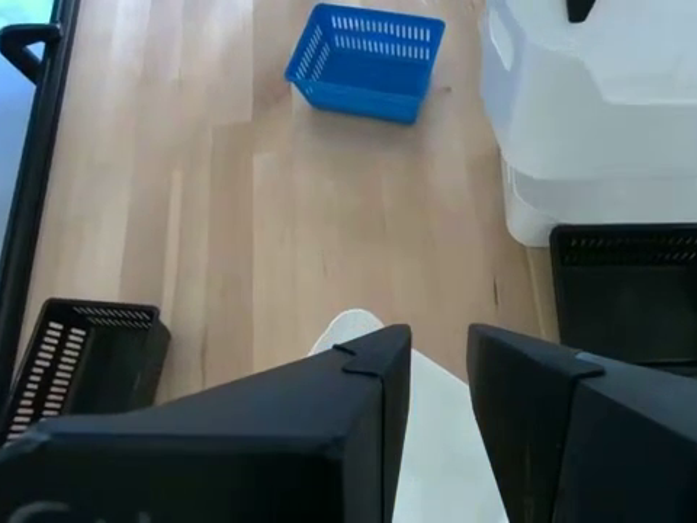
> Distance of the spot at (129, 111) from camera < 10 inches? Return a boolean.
false
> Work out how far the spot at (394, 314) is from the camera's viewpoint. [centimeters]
Estimated at 45.6 centimeters.
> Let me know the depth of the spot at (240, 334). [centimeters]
The camera is 47.1 centimeters from the spot at (240, 334).
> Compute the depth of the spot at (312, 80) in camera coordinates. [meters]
Roughly 0.512 meters.
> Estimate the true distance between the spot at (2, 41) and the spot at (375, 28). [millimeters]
About 465 millimeters.
